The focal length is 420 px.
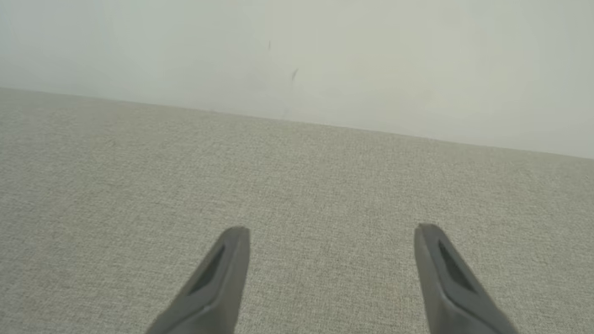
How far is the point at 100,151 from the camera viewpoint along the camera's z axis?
0.36 metres

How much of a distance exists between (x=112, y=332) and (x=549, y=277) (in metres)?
0.26

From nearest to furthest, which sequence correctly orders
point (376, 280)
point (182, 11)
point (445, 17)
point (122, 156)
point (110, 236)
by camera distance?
point (376, 280) < point (110, 236) < point (122, 156) < point (445, 17) < point (182, 11)

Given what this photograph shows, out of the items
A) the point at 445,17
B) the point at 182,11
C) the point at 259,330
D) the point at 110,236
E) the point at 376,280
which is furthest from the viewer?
the point at 182,11

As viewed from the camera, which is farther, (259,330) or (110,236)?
(110,236)

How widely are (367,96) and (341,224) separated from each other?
0.33 meters

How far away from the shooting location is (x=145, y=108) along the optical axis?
1.524ft

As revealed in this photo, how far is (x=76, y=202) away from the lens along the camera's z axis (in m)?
0.29

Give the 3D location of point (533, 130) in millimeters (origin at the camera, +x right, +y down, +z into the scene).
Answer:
(325, -52, 543)

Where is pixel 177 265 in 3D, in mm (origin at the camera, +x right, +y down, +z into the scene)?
(-70, 58, 245)

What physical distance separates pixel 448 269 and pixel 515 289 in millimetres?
180

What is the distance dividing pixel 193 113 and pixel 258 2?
0.614ft

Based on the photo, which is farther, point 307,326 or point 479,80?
point 479,80

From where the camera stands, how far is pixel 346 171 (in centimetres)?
34.5

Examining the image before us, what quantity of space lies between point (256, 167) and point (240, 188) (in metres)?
0.03

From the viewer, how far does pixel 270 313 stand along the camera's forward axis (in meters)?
0.21

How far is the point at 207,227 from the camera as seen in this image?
10.80 inches

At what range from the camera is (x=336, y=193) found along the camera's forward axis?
0.31 metres

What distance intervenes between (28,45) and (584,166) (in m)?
0.75

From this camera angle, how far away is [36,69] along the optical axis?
0.68 metres

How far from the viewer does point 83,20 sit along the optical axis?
0.62 m

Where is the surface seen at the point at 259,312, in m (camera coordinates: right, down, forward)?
(-0.021, 0.078, 0.216)
